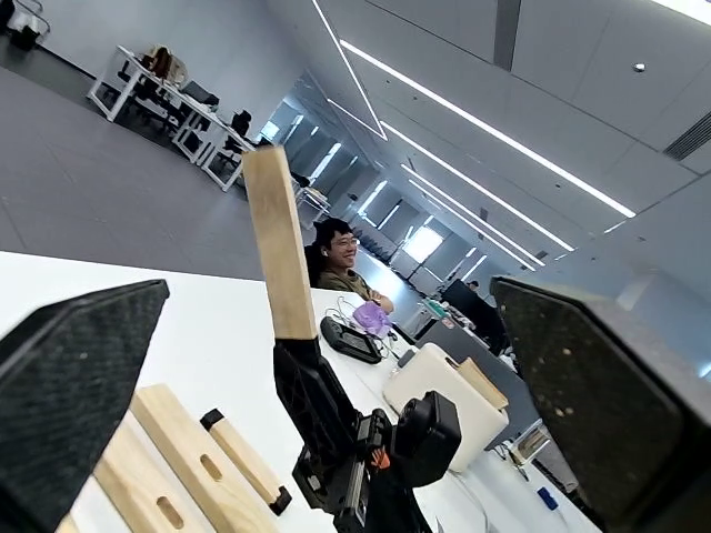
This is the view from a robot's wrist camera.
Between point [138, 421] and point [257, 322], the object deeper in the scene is point [257, 322].
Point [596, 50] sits 77.7 in from the camera.
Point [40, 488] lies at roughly 2.8 in from the camera.
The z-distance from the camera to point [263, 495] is 12.9 in.
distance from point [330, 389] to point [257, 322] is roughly 17.9 in
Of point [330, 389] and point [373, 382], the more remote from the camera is point [373, 382].
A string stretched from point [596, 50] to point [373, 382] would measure 95.5 in.
